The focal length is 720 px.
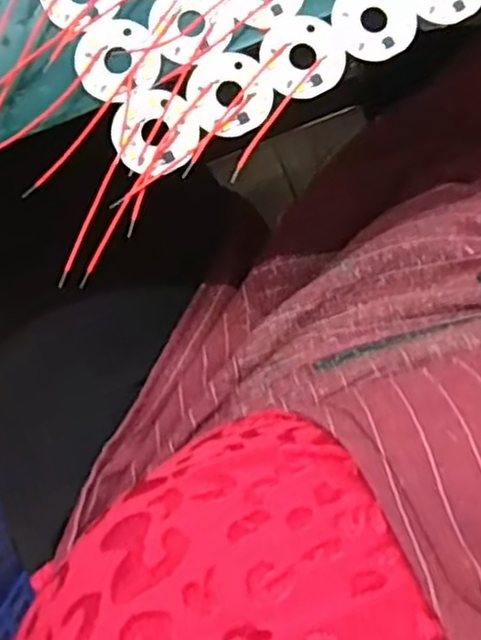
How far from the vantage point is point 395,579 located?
0.190 m

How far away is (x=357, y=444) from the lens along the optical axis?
223 mm

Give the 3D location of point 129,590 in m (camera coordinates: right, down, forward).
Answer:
(-0.030, 0.069, 0.215)

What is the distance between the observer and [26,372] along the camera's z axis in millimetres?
407

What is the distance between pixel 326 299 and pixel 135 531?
0.523 ft

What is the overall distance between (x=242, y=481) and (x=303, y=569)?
0.120 ft

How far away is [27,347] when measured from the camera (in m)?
0.409

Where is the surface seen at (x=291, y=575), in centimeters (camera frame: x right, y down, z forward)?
(1.3, 5.9, 19.5)

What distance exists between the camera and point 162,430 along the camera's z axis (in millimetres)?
355

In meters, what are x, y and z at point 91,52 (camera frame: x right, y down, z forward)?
(-0.055, -0.099, 0.251)

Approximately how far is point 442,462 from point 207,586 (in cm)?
7.0

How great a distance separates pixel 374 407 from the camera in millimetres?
240

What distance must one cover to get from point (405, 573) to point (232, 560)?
0.143ft

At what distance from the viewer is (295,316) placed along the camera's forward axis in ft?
1.153

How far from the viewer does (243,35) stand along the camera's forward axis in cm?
25.2

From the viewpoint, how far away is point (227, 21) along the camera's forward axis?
25.1 centimetres

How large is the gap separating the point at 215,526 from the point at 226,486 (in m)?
0.014
